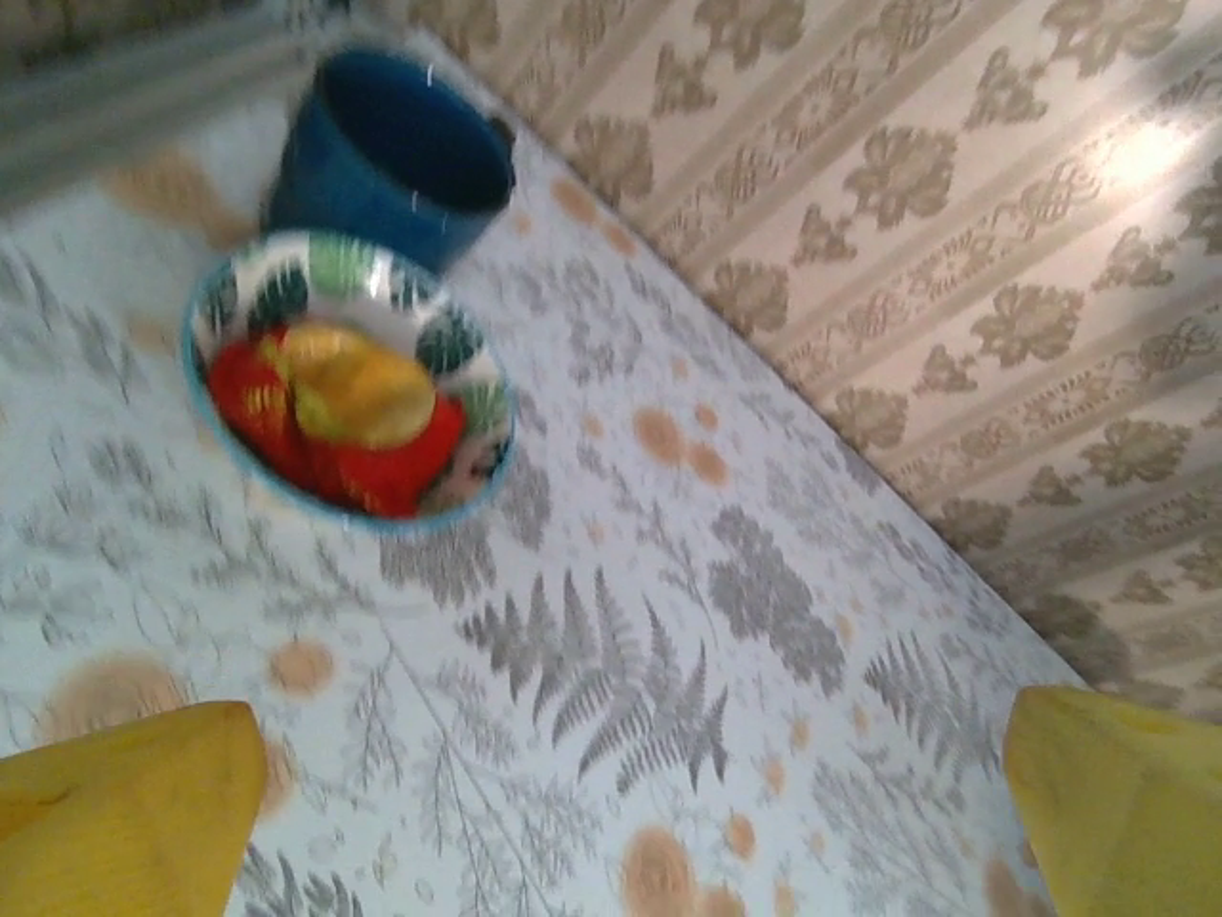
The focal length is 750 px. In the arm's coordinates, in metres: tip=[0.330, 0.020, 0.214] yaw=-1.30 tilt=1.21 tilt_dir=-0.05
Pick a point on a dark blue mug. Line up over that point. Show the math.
Dark blue mug: pixel (392, 144)
Spot straight below the gripper: (201, 893)
Gap right in the image: about -0.024 m (measured in the arm's xy plane; from this camera angle, the point appears right of the landing spot)
Gap up in the image: about 0.292 m
Image right, in the arm's axes = (cos(yaw), sin(yaw)) = (cos(-1.30), sin(-1.30)) = (0.267, -0.964)
Image up, in the arm's axes = (-sin(yaw), cos(yaw)) = (0.964, 0.267)
Move = gap right * image right + gap up * image up = -0.024 * (0.267, -0.964) + 0.292 * (0.964, 0.267) = (0.275, 0.101) m
Target = tip + move = (0.330, 0.020) + (0.275, 0.101) = (0.605, 0.121) m
Distance to move = sqrt(0.275^2 + 0.101^2) = 0.293 m
Lined up already (within 0.02 m)? 0.293 >= 0.02, so no
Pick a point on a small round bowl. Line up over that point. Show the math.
Small round bowl: pixel (459, 354)
Spot straight below the gripper: (201, 893)
Gap right in the image: about 0.030 m
Gap up in the image: about 0.198 m
Image right, in the arm's axes = (cos(yaw), sin(yaw)) = (cos(-1.30), sin(-1.30)) = (0.267, -0.964)
Image up, in the arm's axes = (-sin(yaw), cos(yaw)) = (0.964, 0.267)
Move = gap right * image right + gap up * image up = 0.030 * (0.267, -0.964) + 0.198 * (0.964, 0.267) = (0.199, 0.024) m
Target = tip + move = (0.330, 0.020) + (0.199, 0.024) = (0.529, 0.044) m
Distance to move = sqrt(0.199^2 + 0.024^2) = 0.200 m
Lined up already (within 0.02 m)? 0.200 >= 0.02, so no
